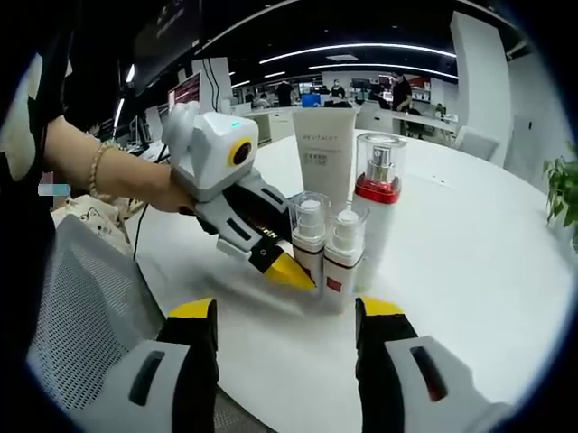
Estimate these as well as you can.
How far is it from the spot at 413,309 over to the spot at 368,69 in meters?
Roughly 5.927 meters
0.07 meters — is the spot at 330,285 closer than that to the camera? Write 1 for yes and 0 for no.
0
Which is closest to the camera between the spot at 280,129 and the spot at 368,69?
The spot at 280,129
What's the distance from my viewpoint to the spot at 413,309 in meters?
Roughly 0.165 meters
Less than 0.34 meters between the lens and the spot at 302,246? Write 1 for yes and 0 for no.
1
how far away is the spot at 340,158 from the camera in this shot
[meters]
Roughly 0.155 meters
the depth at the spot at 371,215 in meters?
Roughly 0.147 meters
